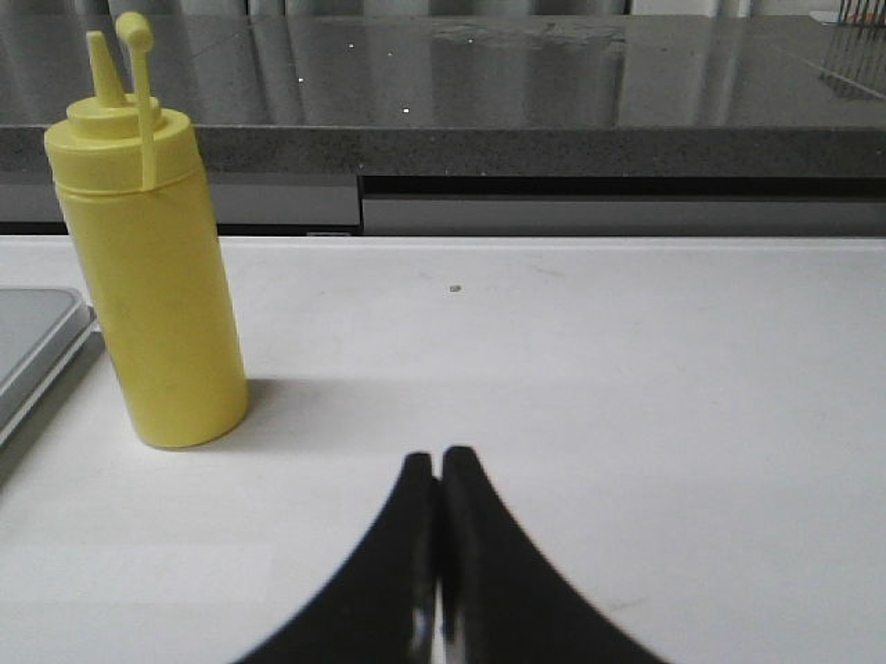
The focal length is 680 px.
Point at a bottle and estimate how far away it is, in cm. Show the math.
Position in the image: (150, 263)
Edges: (92, 32), (199, 444)
Size in pixels = √((199 − 92)² + (444 − 32)²) = 426 px
Actual size ≈ 20.1 cm
Depth = focal length × actual size / size in pixels = 680 × 20.1 / 426 = 32.1 cm
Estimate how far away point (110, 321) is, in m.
0.321
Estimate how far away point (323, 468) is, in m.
0.348
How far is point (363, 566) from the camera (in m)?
0.078
